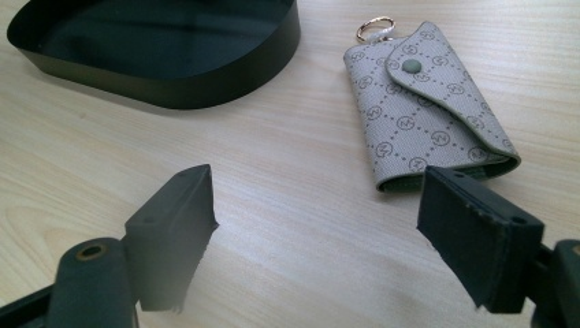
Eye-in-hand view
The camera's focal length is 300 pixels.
Between the surface at (x=205, y=313) and the surface at (x=181, y=265), the greater distance from the camera belongs to the surface at (x=205, y=313).
The depth of the surface at (x=264, y=79) exceeds that of the surface at (x=428, y=85) by 61 millimetres.
As the crow flies, the surface at (x=251, y=153) to the surface at (x=260, y=254) is 64 millimetres.
Comparing the surface at (x=251, y=153) with the surface at (x=260, y=254), the object at greater depth is the surface at (x=251, y=153).
Measured point to point, the surface at (x=205, y=313) and the surface at (x=264, y=79) are 153 millimetres apart.
The z-distance from the camera to the surface at (x=348, y=119) is 187 millimetres.
